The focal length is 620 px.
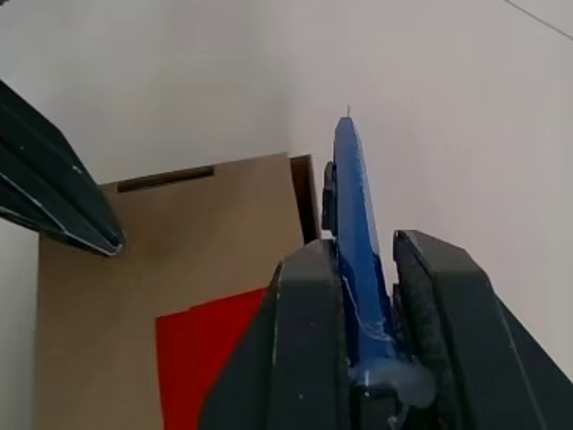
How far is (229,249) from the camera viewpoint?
200 millimetres

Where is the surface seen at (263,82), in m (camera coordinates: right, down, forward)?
(-0.012, -0.067, 0.312)

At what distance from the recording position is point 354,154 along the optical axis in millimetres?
120

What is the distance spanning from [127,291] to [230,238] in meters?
0.036

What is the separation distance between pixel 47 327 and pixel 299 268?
0.139 meters

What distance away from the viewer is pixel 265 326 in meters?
0.071

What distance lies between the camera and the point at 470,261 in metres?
0.079

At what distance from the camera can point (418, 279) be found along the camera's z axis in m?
0.079

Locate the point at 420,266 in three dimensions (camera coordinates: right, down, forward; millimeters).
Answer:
(17, 7, 80)

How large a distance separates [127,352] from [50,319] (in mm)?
27

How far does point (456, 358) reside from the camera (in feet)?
0.209

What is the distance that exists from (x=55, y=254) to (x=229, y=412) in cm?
15.7

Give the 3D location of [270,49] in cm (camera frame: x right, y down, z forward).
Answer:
(-0.9, -8.7, 32.4)

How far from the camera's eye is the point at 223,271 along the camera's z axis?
19.7 cm

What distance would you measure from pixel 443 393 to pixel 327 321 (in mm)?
15

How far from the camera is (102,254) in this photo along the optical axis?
0.655 feet

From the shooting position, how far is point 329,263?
0.082 m
